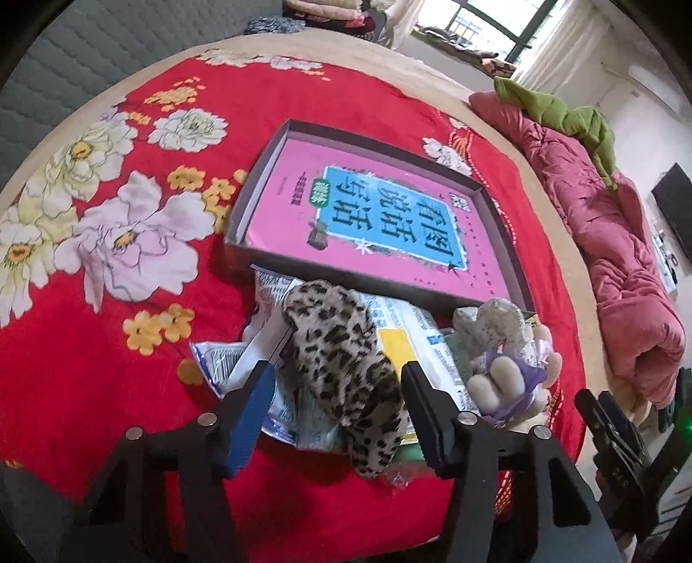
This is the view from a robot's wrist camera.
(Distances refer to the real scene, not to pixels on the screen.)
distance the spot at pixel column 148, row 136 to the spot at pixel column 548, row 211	86.4 centimetres
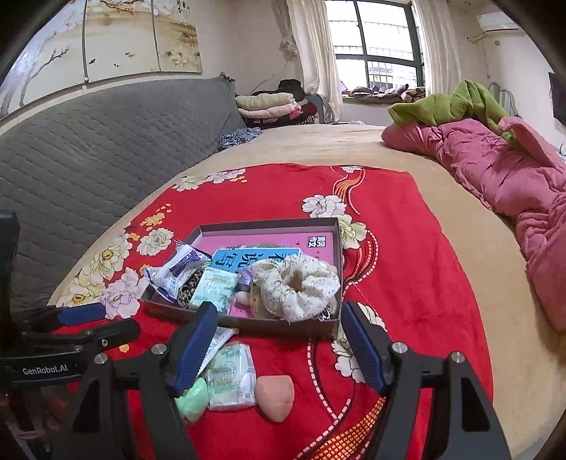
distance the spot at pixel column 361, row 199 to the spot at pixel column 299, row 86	237.5 centimetres
